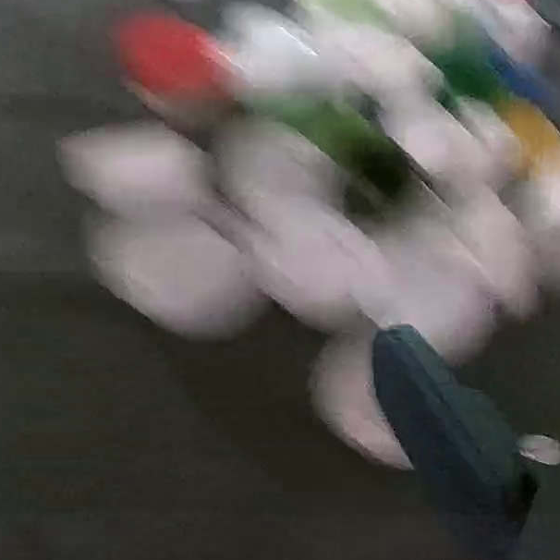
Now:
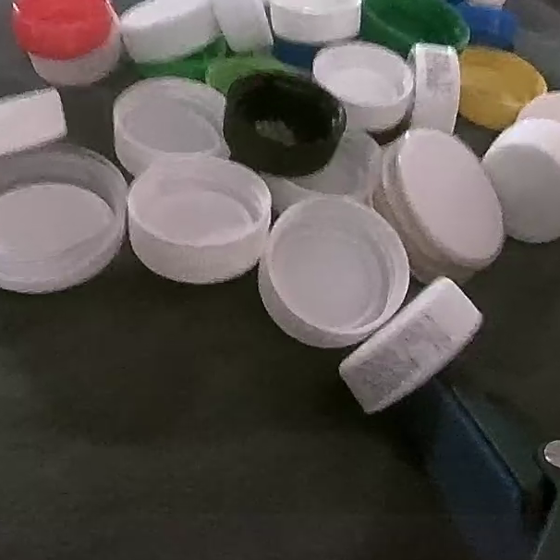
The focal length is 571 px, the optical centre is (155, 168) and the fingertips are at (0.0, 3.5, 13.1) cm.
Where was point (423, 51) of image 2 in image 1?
[468, 105]
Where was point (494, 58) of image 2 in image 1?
[521, 110]
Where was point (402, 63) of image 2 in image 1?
[456, 122]
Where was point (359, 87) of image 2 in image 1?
[424, 144]
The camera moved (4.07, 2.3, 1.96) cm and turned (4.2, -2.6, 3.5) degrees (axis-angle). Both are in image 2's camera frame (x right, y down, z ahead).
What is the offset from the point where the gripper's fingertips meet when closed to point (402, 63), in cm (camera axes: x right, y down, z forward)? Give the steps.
Same point in image 1: (456, 122)
Lens distortion: too large to triangulate
Estimated depth ~ 15.6 cm
Right of the camera ~ 7.3 cm
Down from the camera ~ -3.1 cm
From the fingertips = (right, down, depth) - fingertips = (7.3, -3.1, 15.6) - (0.0, 3.5, 13.1) = (7.3, -6.6, 2.5) cm
Would the fingertips close on that exact spot? no
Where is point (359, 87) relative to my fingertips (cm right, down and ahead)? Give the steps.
Same point in image 1: (424, 144)
Lens distortion: too large to triangulate
Estimated depth ~ 15.0 cm
Right of the camera ~ 5.7 cm
Down from the camera ~ -2.3 cm
From the fingertips = (right, down, depth) - fingertips = (5.7, -2.3, 15.0) - (0.0, 3.5, 13.1) = (5.7, -5.8, 1.9) cm
Would the fingertips close on that exact spot? no
